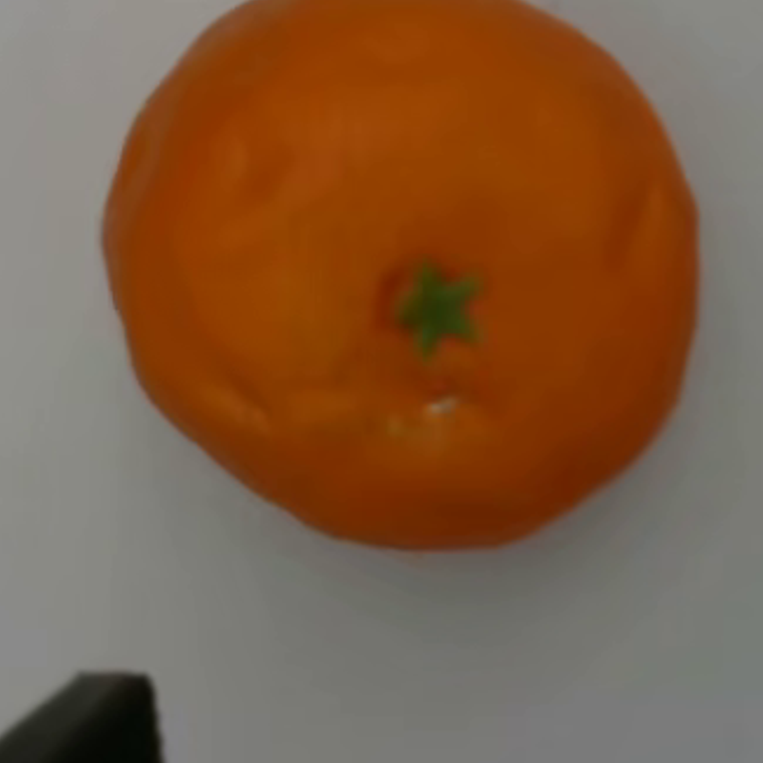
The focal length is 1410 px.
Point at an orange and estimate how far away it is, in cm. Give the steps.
Location: (404, 252)
Endpoints: (176, 69), (646, 445)
Apparent size = √((646 - 176)² + (445 - 69)²) = 602 px
Physical size ≈ 6.9 cm
Distance = focal length · physical size / apparent size = 1410 · 6.9 / 602 = 16.2 cm
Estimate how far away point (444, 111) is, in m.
0.15
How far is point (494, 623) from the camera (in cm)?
21.7
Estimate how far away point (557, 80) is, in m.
0.15
